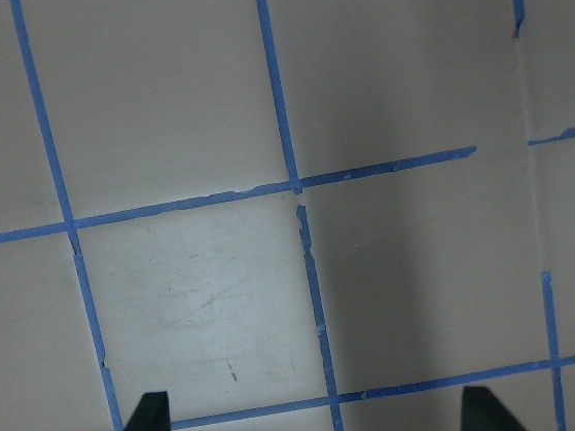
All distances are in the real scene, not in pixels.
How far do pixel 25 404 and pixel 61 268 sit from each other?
164mm

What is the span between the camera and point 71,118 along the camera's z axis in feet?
1.58

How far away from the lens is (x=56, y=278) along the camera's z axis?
19.77 inches

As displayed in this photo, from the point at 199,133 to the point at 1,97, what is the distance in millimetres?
204

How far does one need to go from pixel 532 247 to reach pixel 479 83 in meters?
0.18

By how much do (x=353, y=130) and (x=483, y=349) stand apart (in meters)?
0.27

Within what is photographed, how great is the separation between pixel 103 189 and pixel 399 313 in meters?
0.34

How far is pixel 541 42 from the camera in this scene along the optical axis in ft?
1.55

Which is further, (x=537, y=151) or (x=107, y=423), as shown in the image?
(x=107, y=423)

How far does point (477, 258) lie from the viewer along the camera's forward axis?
500mm

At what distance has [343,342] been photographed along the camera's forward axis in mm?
511

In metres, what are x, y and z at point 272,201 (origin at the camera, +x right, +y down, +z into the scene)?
(-0.016, -0.015, 0.493)

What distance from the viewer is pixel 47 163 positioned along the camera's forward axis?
487mm

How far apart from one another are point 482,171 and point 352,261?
0.16m

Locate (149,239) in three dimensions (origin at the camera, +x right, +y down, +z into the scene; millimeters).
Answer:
(-145, 25, 497)

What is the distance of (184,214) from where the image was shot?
494 mm

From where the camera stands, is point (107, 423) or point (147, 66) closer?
point (147, 66)

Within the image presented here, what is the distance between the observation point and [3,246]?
1.633 ft

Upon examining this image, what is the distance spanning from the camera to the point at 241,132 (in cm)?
48.4

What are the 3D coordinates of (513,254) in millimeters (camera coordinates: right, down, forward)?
(236, 41, 500)
